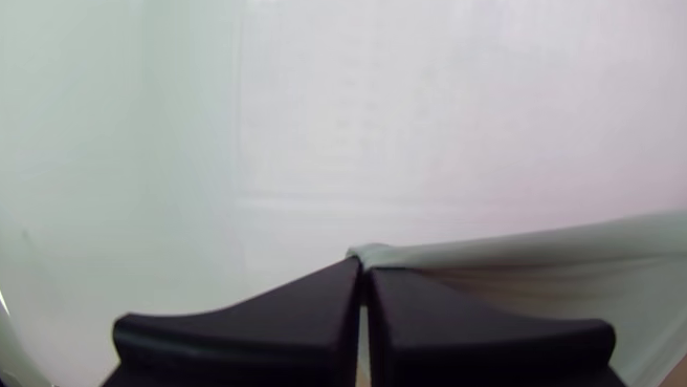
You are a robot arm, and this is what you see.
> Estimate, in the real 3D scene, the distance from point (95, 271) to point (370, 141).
Approx. 503 millimeters
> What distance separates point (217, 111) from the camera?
Approx. 416 millimeters
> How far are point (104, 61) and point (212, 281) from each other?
Approx. 354 millimeters
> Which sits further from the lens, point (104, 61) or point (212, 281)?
Point (212, 281)
